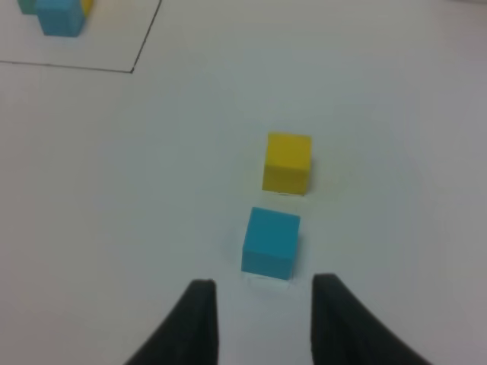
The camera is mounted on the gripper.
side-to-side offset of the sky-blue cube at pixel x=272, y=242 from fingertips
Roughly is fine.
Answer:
Close to 1 inch to the right.
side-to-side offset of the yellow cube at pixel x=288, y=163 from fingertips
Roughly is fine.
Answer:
Close to 2 inches to the right.
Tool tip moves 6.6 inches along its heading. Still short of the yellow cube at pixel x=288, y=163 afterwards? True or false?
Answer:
true
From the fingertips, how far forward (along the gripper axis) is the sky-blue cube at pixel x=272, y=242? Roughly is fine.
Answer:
Something like 9 inches.
